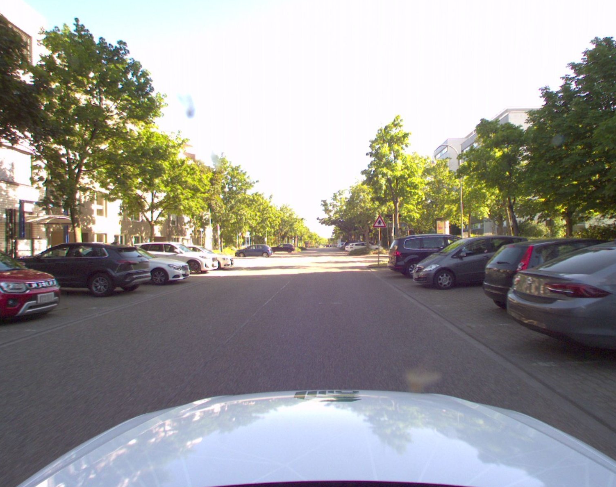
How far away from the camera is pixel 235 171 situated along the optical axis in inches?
1772

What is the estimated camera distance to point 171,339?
21.6ft

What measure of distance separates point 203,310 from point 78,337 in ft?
9.15

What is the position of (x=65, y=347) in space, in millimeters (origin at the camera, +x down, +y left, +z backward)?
(1588, 3756, -6321)

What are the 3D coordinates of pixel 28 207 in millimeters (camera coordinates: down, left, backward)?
(-2093, 16497, -24086)

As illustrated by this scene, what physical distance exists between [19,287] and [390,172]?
2022cm

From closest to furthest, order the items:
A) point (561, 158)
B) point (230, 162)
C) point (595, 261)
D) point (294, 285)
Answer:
point (595, 261)
point (294, 285)
point (561, 158)
point (230, 162)

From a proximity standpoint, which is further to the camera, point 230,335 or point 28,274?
point 28,274

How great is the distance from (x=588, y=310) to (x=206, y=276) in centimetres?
1699

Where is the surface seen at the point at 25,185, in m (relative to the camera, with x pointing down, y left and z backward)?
(-3.39, 16.70, -24.10)

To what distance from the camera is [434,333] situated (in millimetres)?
6578

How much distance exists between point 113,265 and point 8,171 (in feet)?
53.1

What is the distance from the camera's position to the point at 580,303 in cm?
443

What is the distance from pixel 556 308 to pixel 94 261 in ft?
39.3

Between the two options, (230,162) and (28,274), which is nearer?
(28,274)

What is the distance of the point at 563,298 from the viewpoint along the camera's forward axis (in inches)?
180

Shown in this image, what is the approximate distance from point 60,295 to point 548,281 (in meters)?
9.37

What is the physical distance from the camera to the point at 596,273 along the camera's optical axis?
4.51 meters

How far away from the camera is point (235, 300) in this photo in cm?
1098

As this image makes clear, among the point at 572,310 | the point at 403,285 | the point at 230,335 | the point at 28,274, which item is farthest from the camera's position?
the point at 403,285

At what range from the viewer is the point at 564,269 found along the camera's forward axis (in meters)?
4.85

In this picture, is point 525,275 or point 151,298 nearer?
point 525,275

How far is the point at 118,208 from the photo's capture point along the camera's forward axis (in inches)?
1157
